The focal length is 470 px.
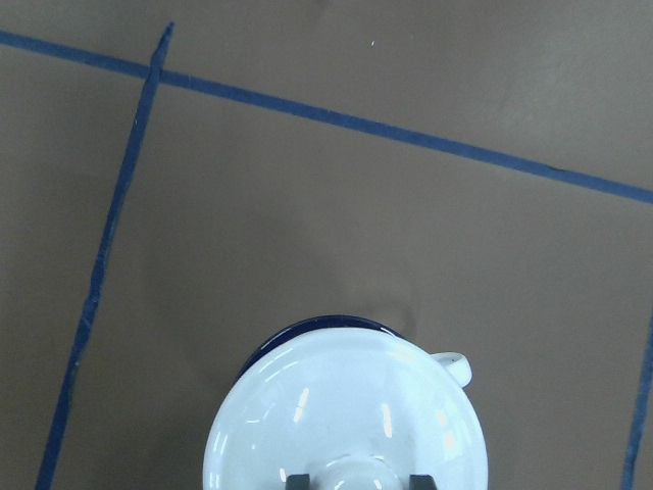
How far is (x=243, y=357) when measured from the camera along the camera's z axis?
0.330 metres

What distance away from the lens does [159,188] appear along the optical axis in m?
0.336

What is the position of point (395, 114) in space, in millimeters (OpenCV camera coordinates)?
(50, -98, 350)

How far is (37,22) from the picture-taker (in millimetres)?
341

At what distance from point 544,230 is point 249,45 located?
255mm

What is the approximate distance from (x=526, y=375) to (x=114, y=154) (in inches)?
13.11

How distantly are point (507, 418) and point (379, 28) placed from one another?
29.9 cm

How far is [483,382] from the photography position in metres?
0.338

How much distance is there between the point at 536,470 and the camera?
33.4 cm

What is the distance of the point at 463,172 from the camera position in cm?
34.9

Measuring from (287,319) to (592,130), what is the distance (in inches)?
10.55

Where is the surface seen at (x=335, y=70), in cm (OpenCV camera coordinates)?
(0.6, -13.0, 35.0)

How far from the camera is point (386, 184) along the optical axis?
0.345 m

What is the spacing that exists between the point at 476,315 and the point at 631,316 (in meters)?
0.116

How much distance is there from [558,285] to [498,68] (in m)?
0.167

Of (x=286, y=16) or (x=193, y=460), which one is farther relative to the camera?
(x=286, y=16)

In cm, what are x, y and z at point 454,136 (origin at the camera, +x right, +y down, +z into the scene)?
(9.4, -8.2, 35.1)

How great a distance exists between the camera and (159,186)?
33.6 cm

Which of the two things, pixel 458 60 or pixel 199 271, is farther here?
pixel 458 60

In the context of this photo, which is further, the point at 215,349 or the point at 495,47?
the point at 495,47

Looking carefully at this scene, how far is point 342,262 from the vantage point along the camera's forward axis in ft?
1.112
